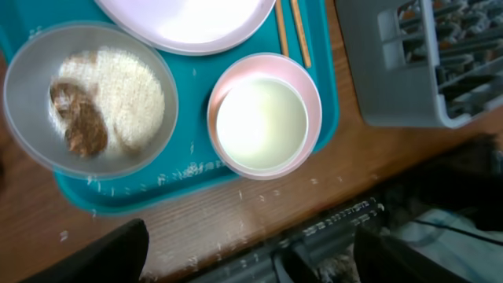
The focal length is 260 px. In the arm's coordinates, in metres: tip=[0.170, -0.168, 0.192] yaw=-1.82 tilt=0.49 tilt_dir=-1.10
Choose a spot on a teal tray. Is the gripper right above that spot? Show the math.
Teal tray: pixel (187, 169)
Going straight down, the gripper lands at: (184, 150)
Error right in the picture ≈ 0.003 m
Error up in the picture ≈ -0.021 m
Picture right, in the arm's axes = (cos(yaw), sin(yaw)) = (cos(-1.82), sin(-1.82)) = (-0.247, -0.969)
Picture up, in the arm's axes = (-sin(yaw), cos(yaw)) = (0.969, -0.247)
Move = error right * picture right + error up * picture up = 0.003 * (-0.247, -0.969) + (-0.021) * (0.969, -0.247) = (-0.021, 0.002) m
Goal = tip + move = (0.170, -0.168) + (-0.021, 0.002) = (0.149, -0.166) m
Length of the move = sqrt((-0.021)^2 + 0.002^2) = 0.021 m
Lined up (within 0.02 m)? 0.021 >= 0.02, so no
